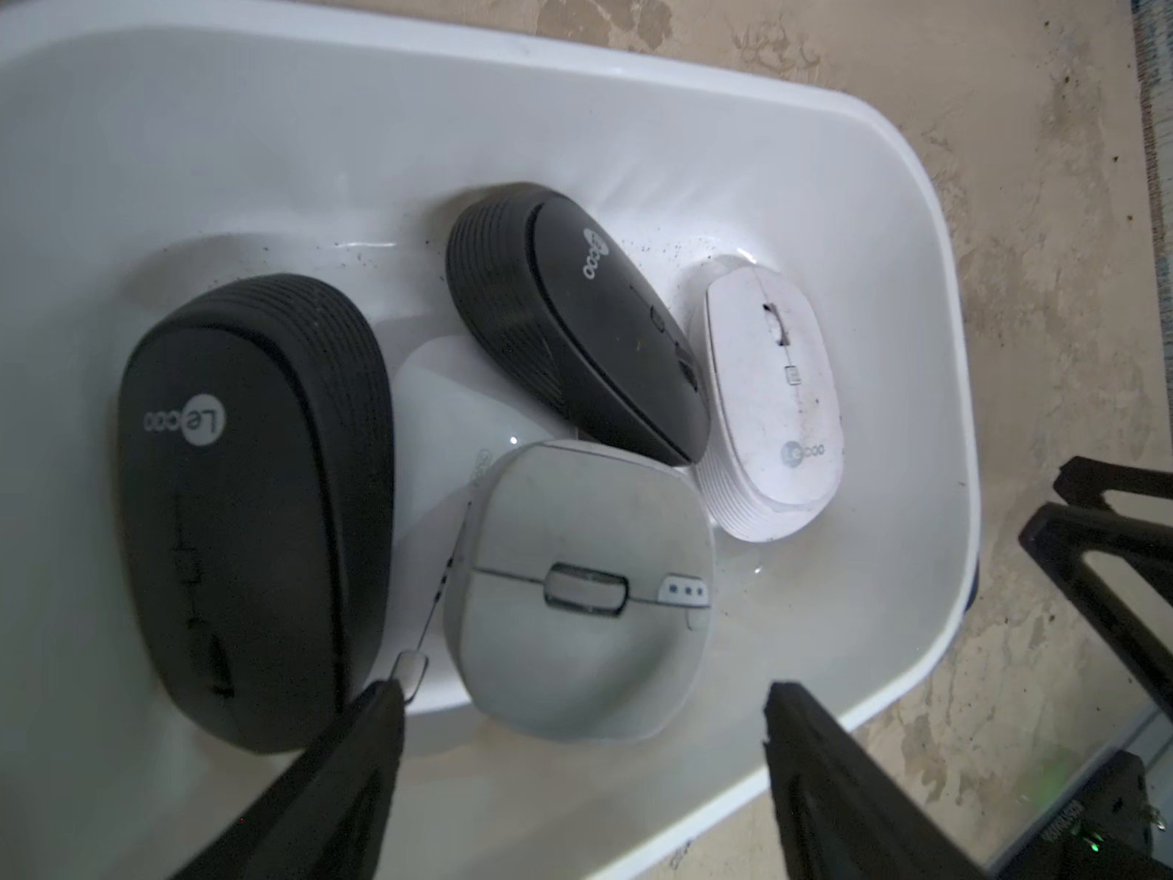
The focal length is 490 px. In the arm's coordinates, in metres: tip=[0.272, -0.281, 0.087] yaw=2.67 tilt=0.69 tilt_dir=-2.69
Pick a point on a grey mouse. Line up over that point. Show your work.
Grey mouse: at (580, 587)
Going straight down, the gripper lands at: (578, 694)
Error right in the image ≈ 0.000 m
Error up in the image ≈ 0.020 m
Image right, in the arm's axes = (cos(yaw), sin(yaw)) = (cos(2.67), sin(2.67)) = (-0.891, 0.454)
Image up, in the arm's axes = (-sin(yaw), cos(yaw)) = (-0.454, -0.891)
Move = error right × image right + error up × image up = 0.000 × (-0.891, 0.454) + 0.020 × (-0.454, -0.891) = (-0.009, -0.018) m
Goal = tip + move = (0.272, -0.281) + (-0.009, -0.018) = (0.263, -0.299) m
Length of the move = √((-0.009)² + (-0.018)²) = 0.02012 m
Lined up already (within 0.02 m)? 0.02012 ≥ 0.02, so no
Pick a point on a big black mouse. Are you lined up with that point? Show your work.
Big black mouse: at (252, 496)
Going straight down, the gripper lands at: (578, 694)
Error right in the image ≈ -0.059 m
Error up in the image ≈ 0.038 m
Image right, in the arm's axes = (cos(yaw), sin(yaw)) = (cos(2.67), sin(2.67)) = (-0.891, 0.454)
Image up, in the arm's axes = (-sin(yaw), cos(yaw)) = (-0.454, -0.891)
Move = error right × image right + error up × image up = -0.059 × (-0.891, 0.454) + 0.038 × (-0.454, -0.891) = (0.035, -0.061) m
Goal = tip + move = (0.272, -0.281) + (0.035, -0.061) = (0.307, -0.342) m
Length of the move = √(0.035² + (-0.061)²) = 0.070 m
Lined up (within 0.02 m)? 0.070 ≥ 0.02, so no
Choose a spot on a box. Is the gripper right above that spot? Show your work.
Box: at (215, 115)
Going straight down, the gripper lands at: (578, 694)
Error right in the image ≈ -0.066 m
Error up in the image ≈ 0.102 m
Image right, in the arm's axes = (cos(yaw), sin(yaw)) = (cos(2.67), sin(2.67)) = (-0.891, 0.454)
Image up, in the arm's axes = (-sin(yaw), cos(yaw)) = (-0.454, -0.891)
Move = error right × image right + error up × image up = -0.066 × (-0.891, 0.454) + 0.102 × (-0.454, -0.891) = (0.012, -0.121) m
Goal = tip + move = (0.272, -0.281) + (0.012, -0.121) = (0.284, -0.402) m
Length of the move = √(0.012² + (-0.121)²) = 0.122 m
Lined up (within 0.02 m)? 0.122 ≥ 0.02, so no
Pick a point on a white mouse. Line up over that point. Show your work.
White mouse: at (770, 402)
Going straight down, the gripper lands at: (578, 694)
Error right in the image ≈ 0.090 m
Error up in the image ≈ 0.064 m
Image right, in the arm's axes = (cos(yaw), sin(yaw)) = (cos(2.67), sin(2.67)) = (-0.891, 0.454)
Image up, in the arm's axes = (-sin(yaw), cos(yaw)) = (-0.454, -0.891)
Move = error right × image right + error up × image up = 0.090 × (-0.891, 0.454) + 0.064 × (-0.454, -0.891) = (-0.109, -0.016) m
Goal = tip + move = (0.272, -0.281) + (-0.109, -0.016) = (0.163, -0.297) m
Length of the move = √((-0.109)² + (-0.016)²) = 0.110 m
Lined up already (within 0.02 m)? 0.110 ≥ 0.02, so no
